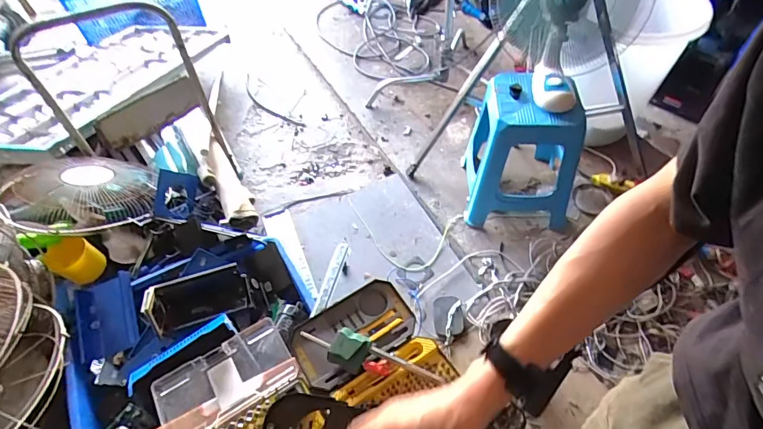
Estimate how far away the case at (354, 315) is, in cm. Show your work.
Opposite edges: (300, 370), (407, 305)
Actual size ≈ 19.0 cm
Size in the image = √((407 − 300)² + (370 − 305)²) = 125 px
Focal length ≈ 430 px
Distance from the camera = focal length × actual size / size in the image = 430 × 19.0 / 125 = 65.4 cm
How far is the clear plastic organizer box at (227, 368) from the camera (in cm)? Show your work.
Opposite edges: (156, 428), (290, 352)
Actual size ≈ 22.6 cm
Size in the image = √((290 − 156)² + (428 − 352)²) = 154 px
Distance from the camera = focal length × actual size / size in the image = 430 × 22.6 / 154 = 63.1 cm
